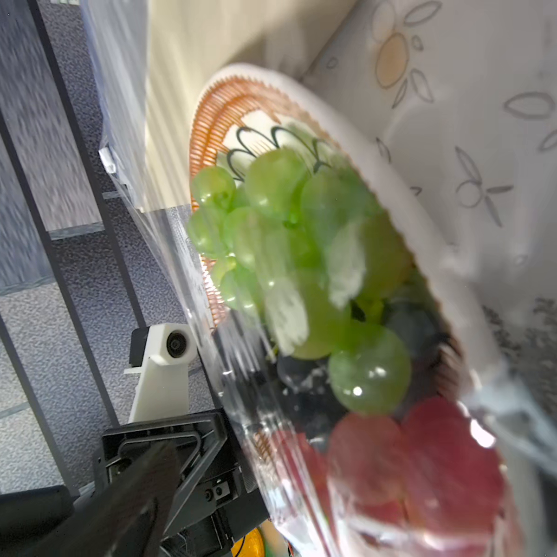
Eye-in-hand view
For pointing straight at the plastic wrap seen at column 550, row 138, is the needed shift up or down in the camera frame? up
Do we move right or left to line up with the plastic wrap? right
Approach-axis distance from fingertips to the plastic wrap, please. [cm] around 0.6 cm
